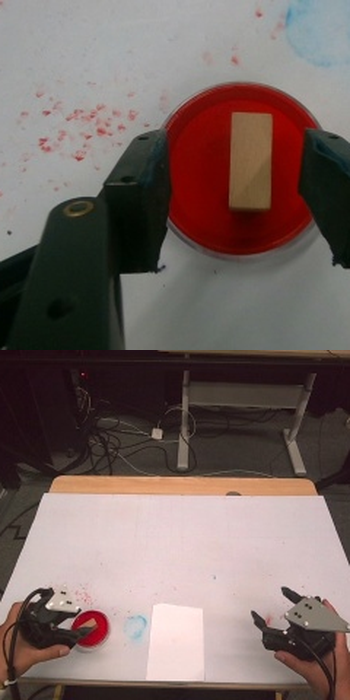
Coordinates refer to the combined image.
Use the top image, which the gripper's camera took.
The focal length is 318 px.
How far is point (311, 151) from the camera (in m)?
0.099
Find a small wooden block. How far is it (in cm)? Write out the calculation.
Position in the image: (253, 162)
Edges: (250, 113), (250, 210)
Size in the image = 210 - 113 = 97 px
Physical size: about 3.5 cm
Distance = focal length * physical size / size in the image = 318 * 3.5 / 97 = 11.5 cm
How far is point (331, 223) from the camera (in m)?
0.090
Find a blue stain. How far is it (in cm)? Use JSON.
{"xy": [331, 32], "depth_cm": 16.2}
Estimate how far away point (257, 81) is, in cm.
16.0
